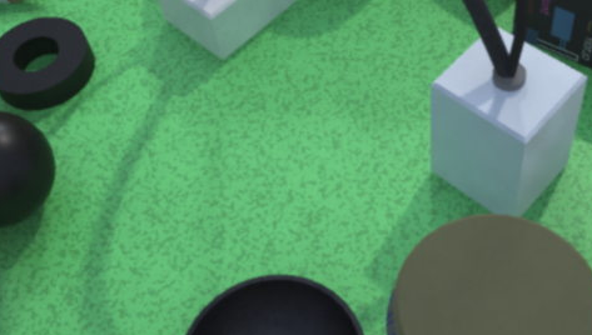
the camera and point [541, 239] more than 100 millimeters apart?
yes
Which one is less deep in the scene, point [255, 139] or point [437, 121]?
point [437, 121]
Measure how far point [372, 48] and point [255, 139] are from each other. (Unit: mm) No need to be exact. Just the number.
106
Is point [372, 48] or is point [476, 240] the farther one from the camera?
point [372, 48]
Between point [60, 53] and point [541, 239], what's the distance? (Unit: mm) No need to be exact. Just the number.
385
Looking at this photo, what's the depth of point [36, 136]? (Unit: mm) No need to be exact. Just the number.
502
